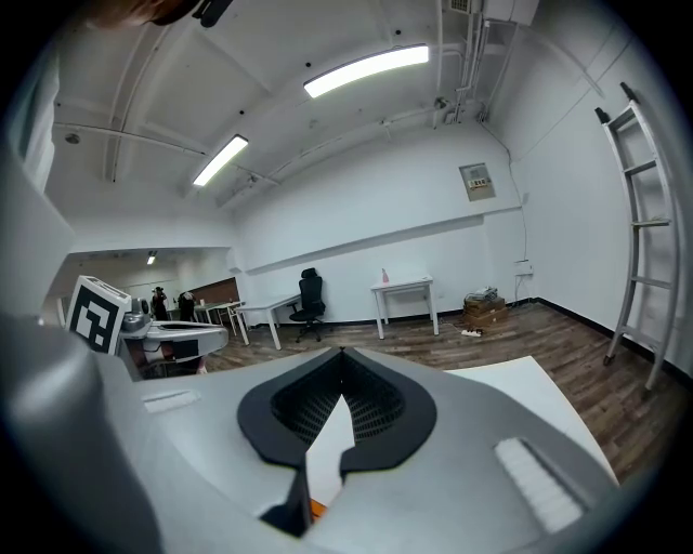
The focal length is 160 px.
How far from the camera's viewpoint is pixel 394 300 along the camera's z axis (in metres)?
2.365

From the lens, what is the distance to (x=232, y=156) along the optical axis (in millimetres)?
1448

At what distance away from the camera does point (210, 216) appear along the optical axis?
2.706 m

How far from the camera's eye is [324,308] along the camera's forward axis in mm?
2574

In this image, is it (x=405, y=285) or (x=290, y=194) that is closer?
(x=405, y=285)

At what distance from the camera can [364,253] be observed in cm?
243.7

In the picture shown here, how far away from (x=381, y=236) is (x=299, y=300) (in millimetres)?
1781

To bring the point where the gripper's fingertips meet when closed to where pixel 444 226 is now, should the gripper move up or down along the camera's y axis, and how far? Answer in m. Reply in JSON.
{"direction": "up", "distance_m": 0.658}

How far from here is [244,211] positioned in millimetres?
3142

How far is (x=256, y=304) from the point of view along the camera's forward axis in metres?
2.495

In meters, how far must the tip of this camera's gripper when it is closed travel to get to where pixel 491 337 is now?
2.038

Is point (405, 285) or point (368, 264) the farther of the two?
point (368, 264)

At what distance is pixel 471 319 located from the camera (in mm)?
1681

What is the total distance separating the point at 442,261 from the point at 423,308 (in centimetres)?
73.7

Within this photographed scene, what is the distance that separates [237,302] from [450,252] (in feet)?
13.781

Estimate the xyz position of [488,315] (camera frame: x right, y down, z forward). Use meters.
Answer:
(1.706, 0.537, 1.569)

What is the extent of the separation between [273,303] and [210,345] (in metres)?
2.420

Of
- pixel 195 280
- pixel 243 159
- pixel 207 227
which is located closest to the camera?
pixel 243 159

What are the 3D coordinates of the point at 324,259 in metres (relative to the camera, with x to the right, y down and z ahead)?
(-0.389, -0.200, 2.685)

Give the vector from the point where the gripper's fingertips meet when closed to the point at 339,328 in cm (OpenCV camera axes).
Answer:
(-13.0, 91.0, 253.0)

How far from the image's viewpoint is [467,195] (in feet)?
5.772

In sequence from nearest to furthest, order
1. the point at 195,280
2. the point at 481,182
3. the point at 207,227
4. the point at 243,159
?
1. the point at 481,182
2. the point at 243,159
3. the point at 207,227
4. the point at 195,280

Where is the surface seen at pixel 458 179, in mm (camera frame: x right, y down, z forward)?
(1486, -1235, 1763)

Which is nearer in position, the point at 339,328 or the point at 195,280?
the point at 339,328

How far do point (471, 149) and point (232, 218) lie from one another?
468.1cm

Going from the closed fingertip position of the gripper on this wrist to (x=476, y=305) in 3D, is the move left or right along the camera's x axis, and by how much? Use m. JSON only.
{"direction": "right", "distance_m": 1.553}

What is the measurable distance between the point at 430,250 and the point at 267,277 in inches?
119.25
